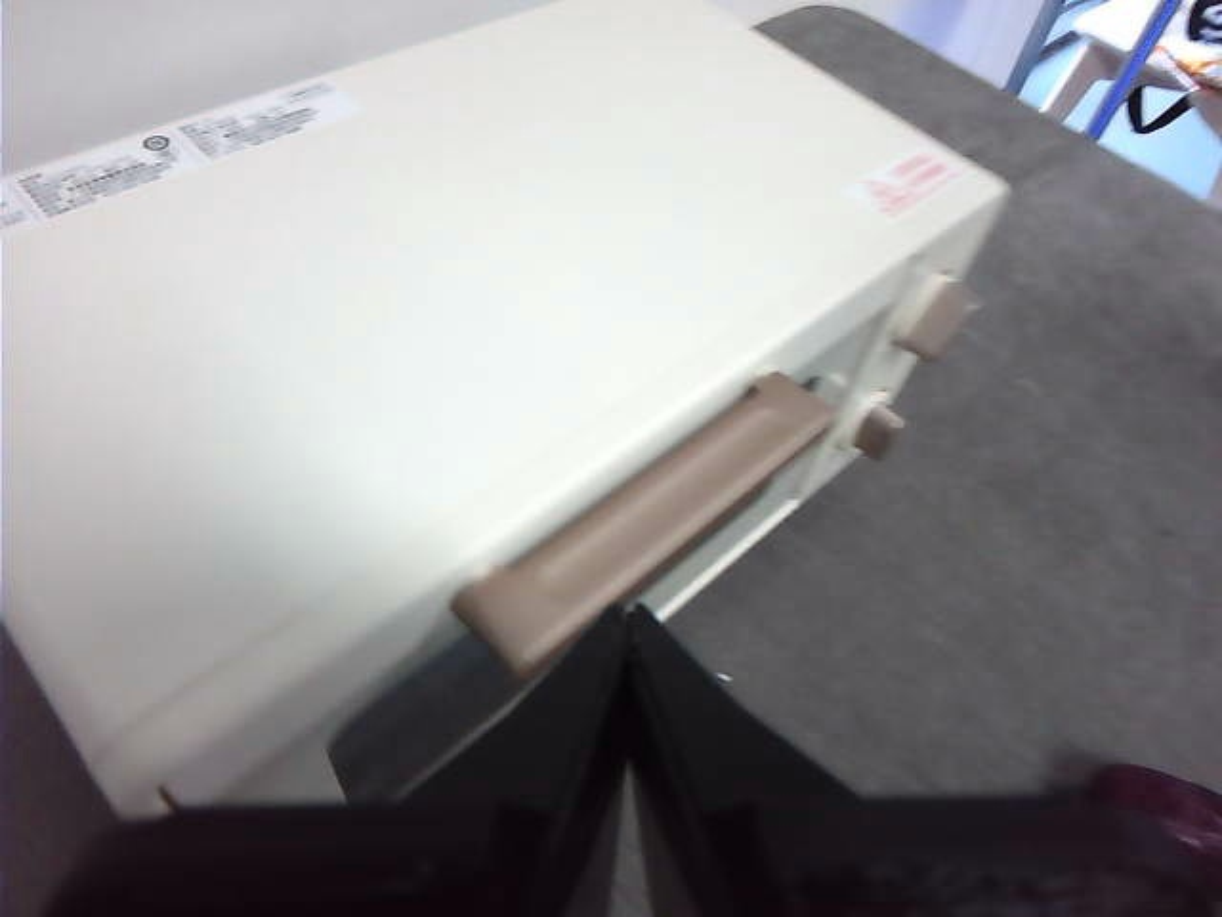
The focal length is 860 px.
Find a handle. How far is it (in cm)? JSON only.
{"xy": [531, 602], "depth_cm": 22.6}
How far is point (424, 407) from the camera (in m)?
0.246
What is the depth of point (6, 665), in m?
0.394
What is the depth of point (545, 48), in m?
0.371
